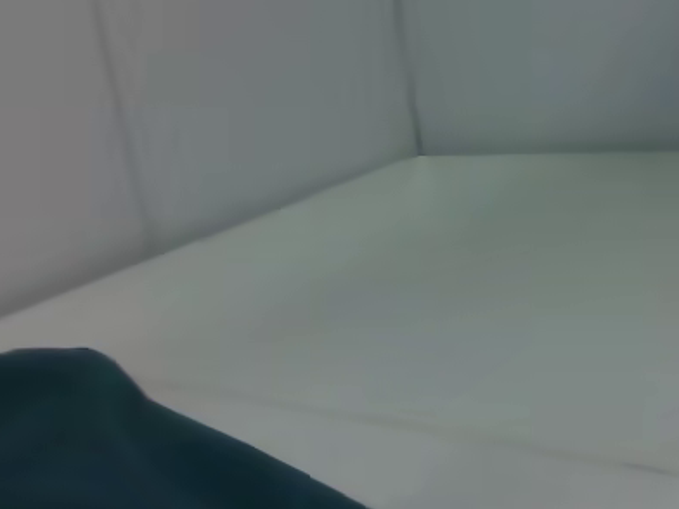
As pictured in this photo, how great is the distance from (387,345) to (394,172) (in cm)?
54.0

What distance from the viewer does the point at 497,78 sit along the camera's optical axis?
1109mm

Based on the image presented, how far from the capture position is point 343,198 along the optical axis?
105.4cm

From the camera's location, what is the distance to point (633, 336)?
0.564 meters

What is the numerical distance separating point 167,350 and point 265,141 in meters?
0.402

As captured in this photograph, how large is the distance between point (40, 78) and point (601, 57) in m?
0.524

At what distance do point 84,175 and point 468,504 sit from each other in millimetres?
571

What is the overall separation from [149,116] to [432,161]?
14.01 inches

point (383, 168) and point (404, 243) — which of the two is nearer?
point (404, 243)

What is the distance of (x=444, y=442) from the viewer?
0.483 meters

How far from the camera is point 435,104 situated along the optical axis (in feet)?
3.857

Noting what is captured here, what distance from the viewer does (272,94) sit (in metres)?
1.053

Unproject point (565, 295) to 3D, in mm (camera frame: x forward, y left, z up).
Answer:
(651, -142, -26)

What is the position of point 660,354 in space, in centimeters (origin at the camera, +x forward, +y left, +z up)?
(53.6, -16.6, -5.2)

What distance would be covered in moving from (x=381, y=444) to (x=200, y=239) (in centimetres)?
53.4

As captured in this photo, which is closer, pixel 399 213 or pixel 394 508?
pixel 394 508

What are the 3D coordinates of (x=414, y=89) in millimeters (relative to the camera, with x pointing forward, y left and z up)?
(1190, -86, 190)

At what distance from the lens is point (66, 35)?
2.897ft

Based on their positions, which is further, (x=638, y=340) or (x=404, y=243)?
(x=404, y=243)

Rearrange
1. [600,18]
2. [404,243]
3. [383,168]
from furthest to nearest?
[383,168] → [600,18] → [404,243]

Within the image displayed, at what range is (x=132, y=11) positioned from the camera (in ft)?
3.046

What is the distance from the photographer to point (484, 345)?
0.594 meters

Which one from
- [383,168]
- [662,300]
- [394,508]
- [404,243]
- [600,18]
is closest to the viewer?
[394,508]
